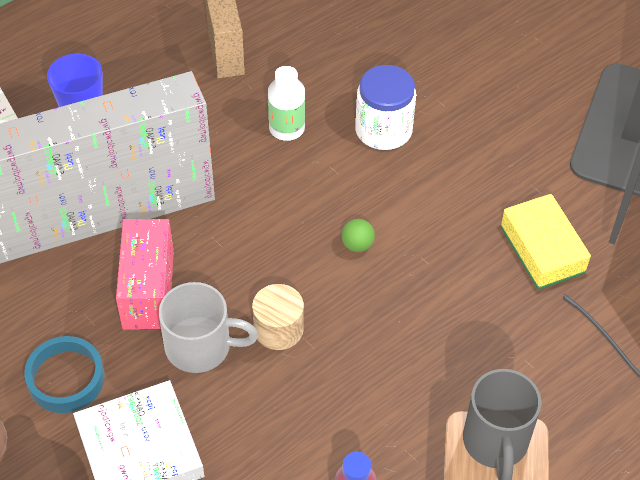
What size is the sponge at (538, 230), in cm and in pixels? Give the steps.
Real size ≈ 11.4 cm
Endpoints: (522, 203), (568, 279)
Size in pixels = sqrt((568 - 522)^2 + (279 - 203)^2) = 89 px
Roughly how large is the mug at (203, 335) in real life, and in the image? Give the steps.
Real size ≈ 10.5 cm
Endpoints: (164, 296), (225, 357)
Size in pixels = sqrt((225 - 164)^2 + (357 - 296)^2) = 86 px
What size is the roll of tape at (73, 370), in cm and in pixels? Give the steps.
Real size ≈ 9.0 cm
Endpoints: (27, 386), (101, 362)
Size in pixels = sqrt((101 - 27)^2 + (386 - 362)^2) = 78 px
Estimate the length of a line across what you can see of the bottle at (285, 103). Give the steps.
Real size ≈ 4.8 cm
Endpoints: (268, 103), (304, 103)
Size in pixels = 304 - 268 = 36 px
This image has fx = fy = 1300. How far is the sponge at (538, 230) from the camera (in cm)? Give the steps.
Depth = focal length * real size / size in pixels = 1300 * 11.4 / 89 = 166.5 cm
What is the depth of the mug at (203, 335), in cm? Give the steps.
Depth = focal length * real size / size in pixels = 1300 * 10.5 / 86 = 158.7 cm
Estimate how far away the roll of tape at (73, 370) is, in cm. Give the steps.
Depth = focal length * real size / size in pixels = 1300 * 9.0 / 78 = 150.0 cm
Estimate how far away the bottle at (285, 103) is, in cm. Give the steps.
Depth = focal length * real size / size in pixels = 1300 * 4.8 / 36 = 173.3 cm
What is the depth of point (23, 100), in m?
1.816
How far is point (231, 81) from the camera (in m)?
1.841
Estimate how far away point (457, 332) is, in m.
1.606
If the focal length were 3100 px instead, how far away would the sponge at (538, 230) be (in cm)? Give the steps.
Depth = focal length * real size / size in pixels = 3100 * 11.4 / 89 = 397.1 cm
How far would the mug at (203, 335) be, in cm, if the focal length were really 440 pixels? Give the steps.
Depth = focal length * real size / size in pixels = 440 * 10.5 / 86 = 53.7 cm
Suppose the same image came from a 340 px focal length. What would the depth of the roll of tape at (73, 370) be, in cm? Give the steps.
Depth = focal length * real size / size in pixels = 340 * 9.0 / 78 = 39.2 cm
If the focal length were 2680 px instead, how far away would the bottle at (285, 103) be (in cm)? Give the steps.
Depth = focal length * real size / size in pixels = 2680 * 4.8 / 36 = 357.3 cm
